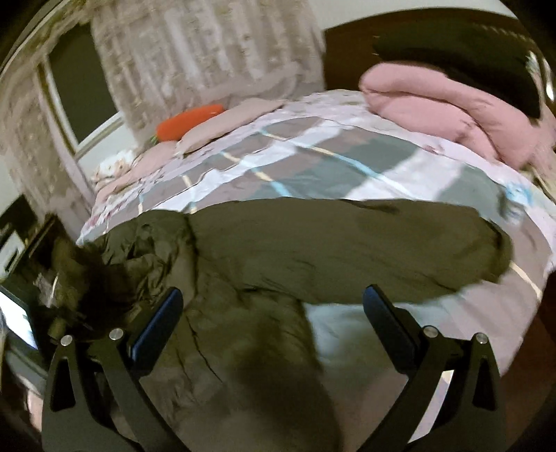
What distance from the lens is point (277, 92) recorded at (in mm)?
1392

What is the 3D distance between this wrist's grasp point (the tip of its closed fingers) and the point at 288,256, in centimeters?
12.0

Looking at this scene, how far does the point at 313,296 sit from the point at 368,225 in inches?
4.15

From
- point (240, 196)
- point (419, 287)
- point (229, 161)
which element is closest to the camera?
point (419, 287)

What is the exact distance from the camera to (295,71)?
4.374 ft

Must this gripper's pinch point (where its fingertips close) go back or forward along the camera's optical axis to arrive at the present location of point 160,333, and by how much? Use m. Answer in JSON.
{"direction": "back", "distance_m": 0.054}

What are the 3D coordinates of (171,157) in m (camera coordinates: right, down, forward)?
(-0.592, -0.392, 1.081)

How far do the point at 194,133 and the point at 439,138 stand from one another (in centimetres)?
116.0

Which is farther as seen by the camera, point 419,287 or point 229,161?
point 229,161

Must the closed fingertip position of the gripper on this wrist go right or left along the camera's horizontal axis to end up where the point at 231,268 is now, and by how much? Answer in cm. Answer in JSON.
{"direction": "left", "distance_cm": 5.6}

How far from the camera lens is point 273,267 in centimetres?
24.5

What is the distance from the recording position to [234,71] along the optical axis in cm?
122.4

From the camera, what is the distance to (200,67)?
3.677ft

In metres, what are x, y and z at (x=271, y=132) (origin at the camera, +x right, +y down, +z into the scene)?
(-0.014, -0.369, 0.791)

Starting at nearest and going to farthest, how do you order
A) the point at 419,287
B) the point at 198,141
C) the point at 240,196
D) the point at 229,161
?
the point at 419,287
the point at 240,196
the point at 229,161
the point at 198,141

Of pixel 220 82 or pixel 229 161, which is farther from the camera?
pixel 220 82

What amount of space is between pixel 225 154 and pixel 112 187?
80.9 centimetres

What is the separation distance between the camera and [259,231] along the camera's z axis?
283mm

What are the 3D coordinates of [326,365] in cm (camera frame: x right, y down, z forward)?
(4.8, 13.0, 16.6)

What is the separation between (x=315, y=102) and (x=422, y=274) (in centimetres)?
120.2

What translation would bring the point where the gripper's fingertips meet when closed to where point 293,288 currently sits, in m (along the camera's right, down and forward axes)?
(0.019, 0.031, 0.097)

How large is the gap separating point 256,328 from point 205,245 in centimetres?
14.6

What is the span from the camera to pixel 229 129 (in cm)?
108.3

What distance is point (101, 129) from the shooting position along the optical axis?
3.563 ft

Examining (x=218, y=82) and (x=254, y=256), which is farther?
(x=218, y=82)

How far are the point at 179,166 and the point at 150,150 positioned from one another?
440mm

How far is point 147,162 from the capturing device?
105.8 centimetres
